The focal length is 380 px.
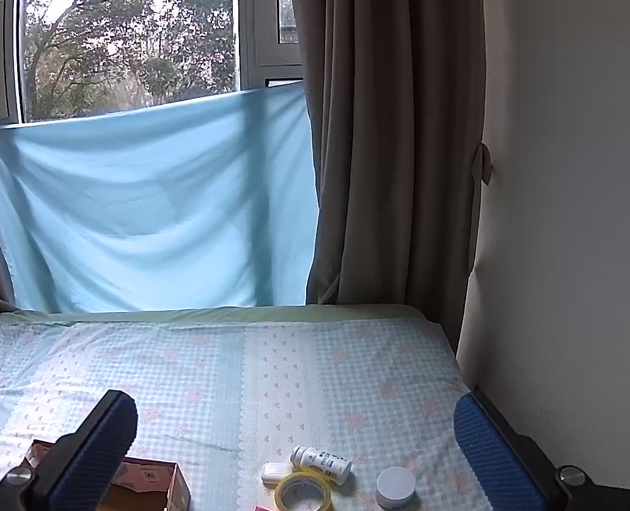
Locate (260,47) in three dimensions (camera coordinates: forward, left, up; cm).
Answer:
(100.8, 15.5, 63.8)

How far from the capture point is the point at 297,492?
0.57 m

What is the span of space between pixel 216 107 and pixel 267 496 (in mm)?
1036

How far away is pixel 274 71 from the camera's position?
1041mm

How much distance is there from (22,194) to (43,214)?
0.12 m

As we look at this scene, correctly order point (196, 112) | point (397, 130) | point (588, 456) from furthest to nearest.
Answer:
point (196, 112) → point (397, 130) → point (588, 456)

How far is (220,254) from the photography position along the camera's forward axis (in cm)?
124.0

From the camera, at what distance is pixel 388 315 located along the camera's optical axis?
1.06 m

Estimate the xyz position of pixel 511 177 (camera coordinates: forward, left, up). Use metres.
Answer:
(0.835, -0.492, 0.204)

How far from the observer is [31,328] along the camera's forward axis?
94.2 centimetres

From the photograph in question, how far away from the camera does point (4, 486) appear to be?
0.163 feet

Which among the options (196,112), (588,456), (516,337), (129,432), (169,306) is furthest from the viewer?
(169,306)

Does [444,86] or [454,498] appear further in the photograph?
[444,86]

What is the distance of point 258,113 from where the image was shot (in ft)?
3.54

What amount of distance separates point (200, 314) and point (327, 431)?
0.55 meters

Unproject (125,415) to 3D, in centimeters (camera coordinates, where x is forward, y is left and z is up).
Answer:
(9.5, 5.7, -4.8)

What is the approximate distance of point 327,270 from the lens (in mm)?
1107

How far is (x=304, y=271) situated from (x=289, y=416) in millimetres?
643

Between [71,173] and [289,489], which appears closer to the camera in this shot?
[289,489]

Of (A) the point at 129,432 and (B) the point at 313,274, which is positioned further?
(B) the point at 313,274

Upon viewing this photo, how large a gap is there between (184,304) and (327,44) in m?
0.98

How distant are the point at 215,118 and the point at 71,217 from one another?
62.3 cm

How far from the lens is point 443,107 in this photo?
0.92 m
